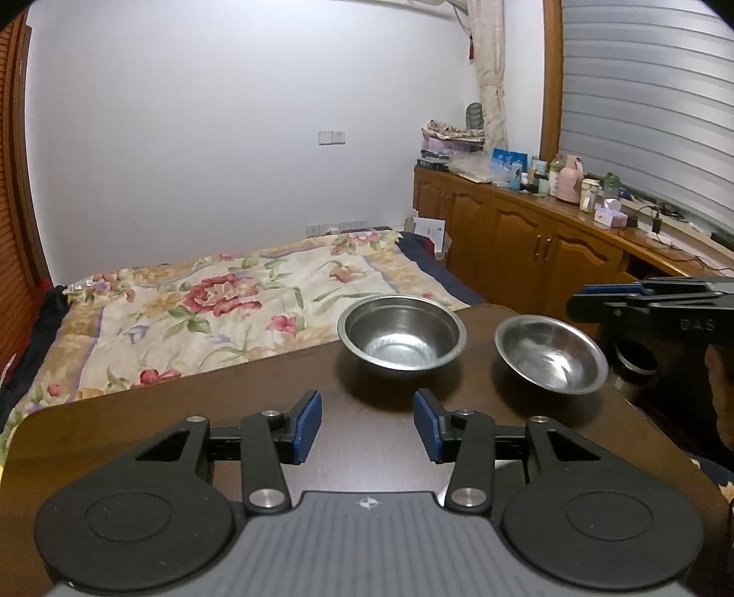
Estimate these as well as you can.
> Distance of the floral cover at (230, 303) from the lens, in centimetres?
Approx. 99.5 cm.
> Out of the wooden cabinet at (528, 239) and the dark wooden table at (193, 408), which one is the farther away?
The wooden cabinet.
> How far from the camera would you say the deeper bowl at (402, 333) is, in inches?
Approx. 15.6 in.
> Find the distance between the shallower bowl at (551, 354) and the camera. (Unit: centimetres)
Approx. 37.6 cm.
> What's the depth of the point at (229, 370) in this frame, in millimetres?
Approx. 345 mm.
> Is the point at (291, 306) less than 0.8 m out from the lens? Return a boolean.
False
